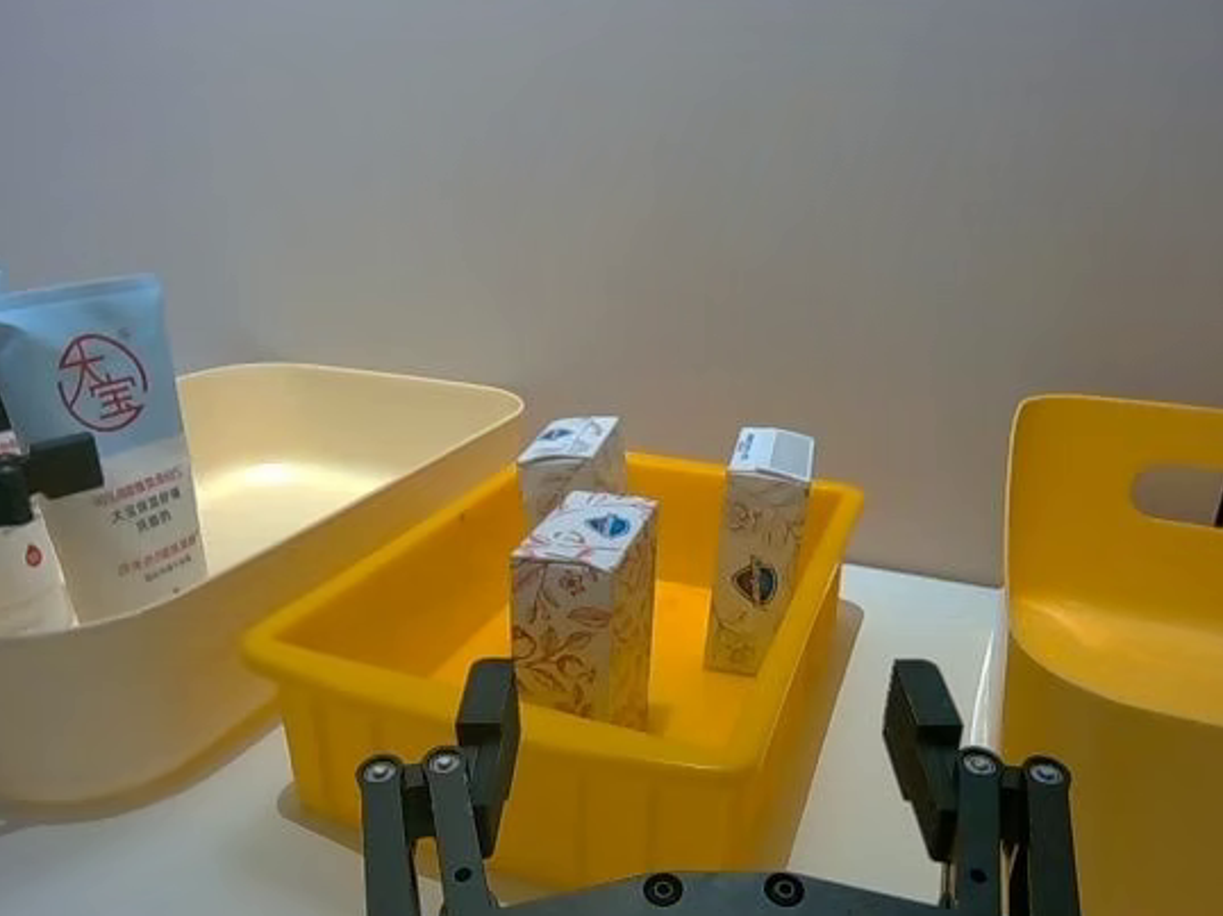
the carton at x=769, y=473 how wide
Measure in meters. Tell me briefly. About 0.033 m, judging by the image.
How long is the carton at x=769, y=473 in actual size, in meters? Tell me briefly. Around 0.111 m, longest side.
